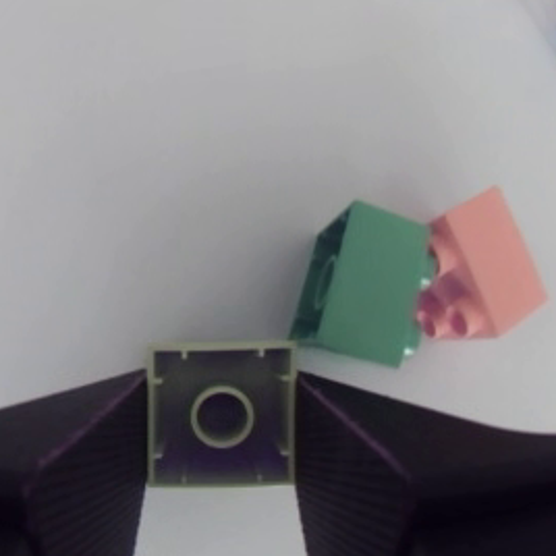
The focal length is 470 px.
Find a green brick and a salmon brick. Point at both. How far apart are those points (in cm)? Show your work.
Green brick: pixel (362, 281), depth ≈ 9.4 cm
Salmon brick: pixel (484, 264), depth ≈ 9.6 cm
Difference in the image plane ≈ 3.1 cm
Depth difference = 9.6 − 9.4 = 0.2 cm
Distance = √(difference in the image plane² + depth difference²) = √(3.1² + 0.2²) = 3.1 cm
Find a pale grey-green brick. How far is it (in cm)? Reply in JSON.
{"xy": [218, 415], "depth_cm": 9.2}
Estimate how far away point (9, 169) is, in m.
0.123
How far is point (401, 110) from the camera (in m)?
0.135
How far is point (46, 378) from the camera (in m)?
0.114
